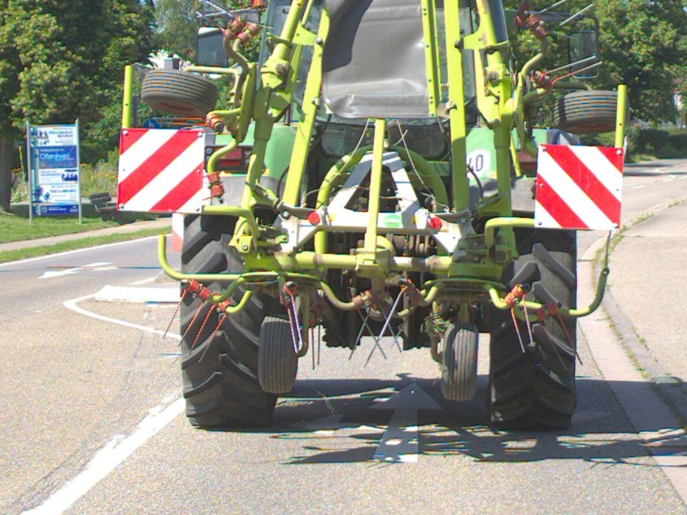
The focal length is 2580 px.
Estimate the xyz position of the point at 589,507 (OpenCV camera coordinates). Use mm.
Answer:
(1143, 1151, 11982)

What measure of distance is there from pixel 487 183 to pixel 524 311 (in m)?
0.70

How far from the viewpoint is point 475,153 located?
1313 cm

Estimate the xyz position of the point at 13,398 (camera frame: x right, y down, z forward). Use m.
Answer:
(-2.24, 0.95, 17.58)

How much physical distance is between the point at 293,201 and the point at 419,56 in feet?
4.35

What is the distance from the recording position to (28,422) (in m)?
15.8

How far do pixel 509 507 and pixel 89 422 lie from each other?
457 cm

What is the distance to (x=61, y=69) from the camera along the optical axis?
7054 cm

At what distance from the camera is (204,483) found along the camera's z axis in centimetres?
1290

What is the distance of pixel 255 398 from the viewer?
14.6 m

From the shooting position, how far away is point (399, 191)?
13.1 metres

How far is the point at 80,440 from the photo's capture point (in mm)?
14864

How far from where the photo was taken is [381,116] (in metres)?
12.4

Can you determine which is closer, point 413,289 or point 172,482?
point 172,482

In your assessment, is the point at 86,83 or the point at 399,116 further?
the point at 86,83

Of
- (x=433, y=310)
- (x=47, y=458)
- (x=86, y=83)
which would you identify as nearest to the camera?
(x=433, y=310)

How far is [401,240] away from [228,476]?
149 cm

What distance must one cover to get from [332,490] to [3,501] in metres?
1.60

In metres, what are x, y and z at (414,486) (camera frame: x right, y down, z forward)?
(0.35, 1.12, 12.77)

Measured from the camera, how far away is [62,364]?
20383 millimetres

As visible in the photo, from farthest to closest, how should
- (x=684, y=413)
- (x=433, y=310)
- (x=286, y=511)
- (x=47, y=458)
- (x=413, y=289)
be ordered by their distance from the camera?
(x=684, y=413) > (x=413, y=289) > (x=47, y=458) > (x=433, y=310) > (x=286, y=511)

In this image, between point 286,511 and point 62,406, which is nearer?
point 286,511

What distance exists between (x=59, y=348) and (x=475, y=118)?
9578mm
